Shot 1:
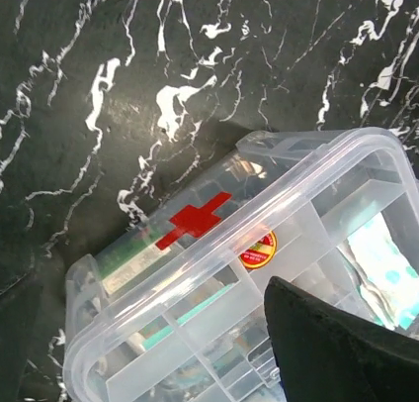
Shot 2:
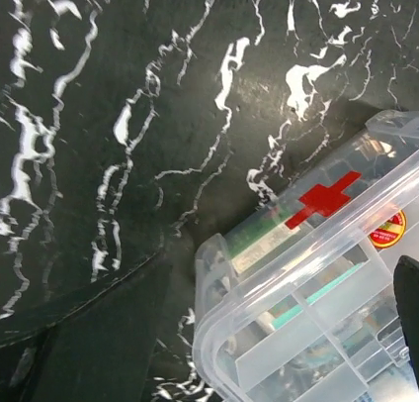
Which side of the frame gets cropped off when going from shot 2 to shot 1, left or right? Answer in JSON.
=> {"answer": "left"}
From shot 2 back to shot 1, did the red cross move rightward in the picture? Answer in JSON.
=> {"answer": "no"}
